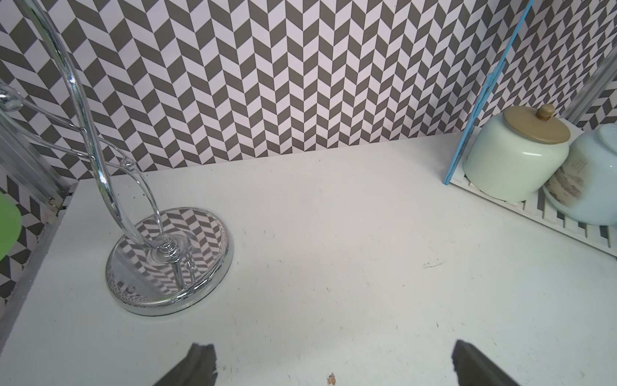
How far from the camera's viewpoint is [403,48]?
1.447 feet

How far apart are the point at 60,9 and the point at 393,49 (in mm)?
455

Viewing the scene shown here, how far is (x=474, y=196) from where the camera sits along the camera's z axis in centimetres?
44.2

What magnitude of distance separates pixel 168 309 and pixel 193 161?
26.6 centimetres

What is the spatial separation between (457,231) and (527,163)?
0.135m

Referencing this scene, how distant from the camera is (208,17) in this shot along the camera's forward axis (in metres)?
0.356

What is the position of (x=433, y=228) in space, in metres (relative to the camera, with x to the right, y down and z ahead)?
(0.206, 0.055, 0.394)

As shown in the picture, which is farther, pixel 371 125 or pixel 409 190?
pixel 371 125

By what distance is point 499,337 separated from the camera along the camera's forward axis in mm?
286

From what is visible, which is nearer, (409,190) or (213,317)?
(213,317)

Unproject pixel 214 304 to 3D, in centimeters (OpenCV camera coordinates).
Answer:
(-11.7, 13.3, 31.1)

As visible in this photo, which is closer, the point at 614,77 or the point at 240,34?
the point at 240,34

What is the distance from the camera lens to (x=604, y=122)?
620mm

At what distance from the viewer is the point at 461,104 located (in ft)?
1.799

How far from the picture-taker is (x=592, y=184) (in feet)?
1.126

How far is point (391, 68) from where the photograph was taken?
0.459 m

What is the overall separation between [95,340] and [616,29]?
1.065 m

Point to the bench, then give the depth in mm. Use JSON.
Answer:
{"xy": [329, 240], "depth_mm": 377}
